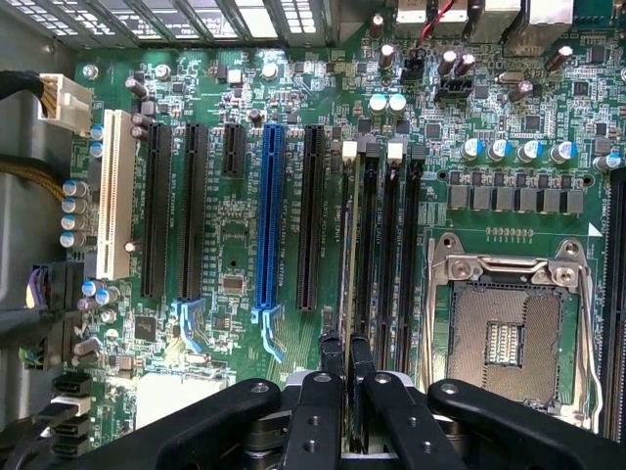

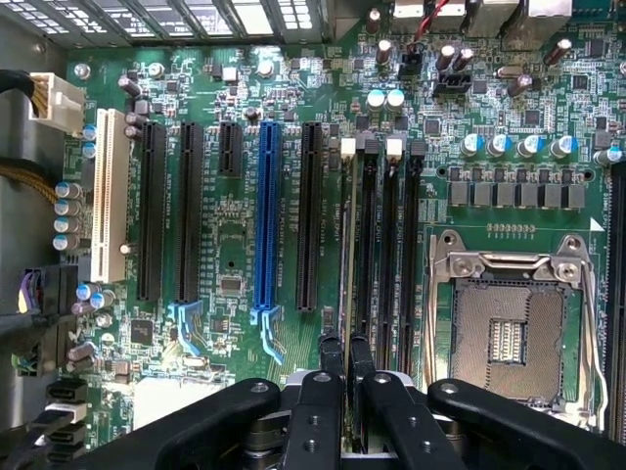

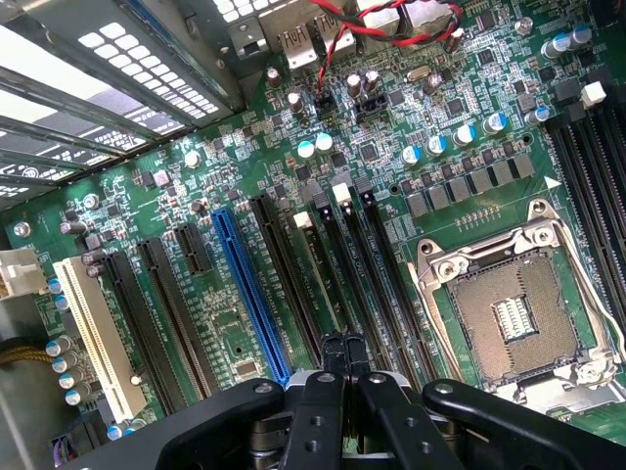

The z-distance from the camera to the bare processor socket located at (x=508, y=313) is 18.5 cm.
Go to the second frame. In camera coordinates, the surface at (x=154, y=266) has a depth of 19.5 cm.
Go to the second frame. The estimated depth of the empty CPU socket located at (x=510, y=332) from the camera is 17.9 cm.
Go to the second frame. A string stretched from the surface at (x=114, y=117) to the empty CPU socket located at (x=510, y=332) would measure 21.6 cm.
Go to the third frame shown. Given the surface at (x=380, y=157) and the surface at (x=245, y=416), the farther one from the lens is the surface at (x=380, y=157).
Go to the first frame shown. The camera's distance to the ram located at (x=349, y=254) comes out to 18.9 cm.
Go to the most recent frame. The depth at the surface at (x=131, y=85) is 12.8 cm.
